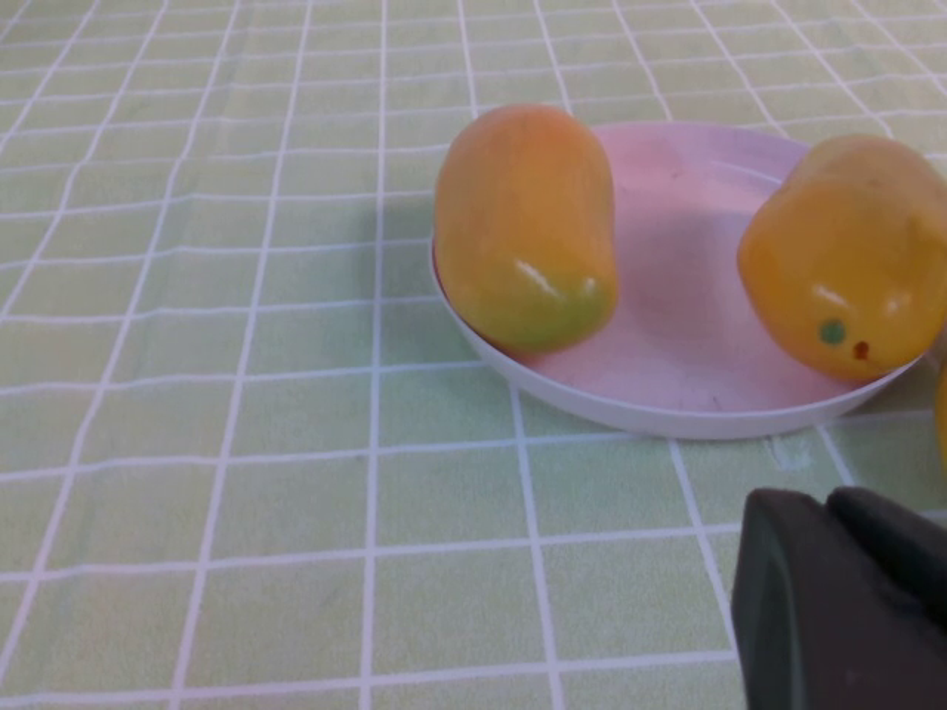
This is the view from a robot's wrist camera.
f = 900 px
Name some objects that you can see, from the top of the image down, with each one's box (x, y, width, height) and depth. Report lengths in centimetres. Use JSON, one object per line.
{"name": "yellow fruit", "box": [434, 105, 185, 249], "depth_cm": 28.7}
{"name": "pink plate", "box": [451, 123, 456, 316], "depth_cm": 31.9}
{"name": "yellow fruit", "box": [738, 135, 209, 245], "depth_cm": 26.6}

